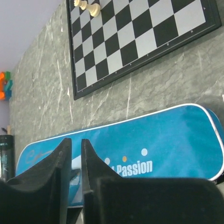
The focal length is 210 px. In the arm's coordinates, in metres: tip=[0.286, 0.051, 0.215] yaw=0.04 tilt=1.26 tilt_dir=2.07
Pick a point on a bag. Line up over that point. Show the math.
Bag: pixel (165, 140)
Where the gripper would land: (197, 143)
Offset right in the image ~ -0.042 m
Offset up in the image ~ 0.005 m
Image right, in the arm's axes = (cos(yaw), sin(yaw)) = (cos(0.04), sin(0.04)) = (0.999, 0.040)
Image up, in the arm's axes = (-sin(yaw), cos(yaw)) = (-0.040, 0.999)
Move = offset right * image right + offset up * image up = -0.042 * (0.999, 0.040) + 0.005 * (-0.040, 0.999) = (-0.042, 0.003) m
Target = tip + move = (0.286, 0.051) + (-0.042, 0.003) = (0.244, 0.054) m
Distance to move = sqrt((-0.042)**2 + 0.003**2) = 0.042 m
Already lined up (within 0.02 m)? 0.042 >= 0.02, so no
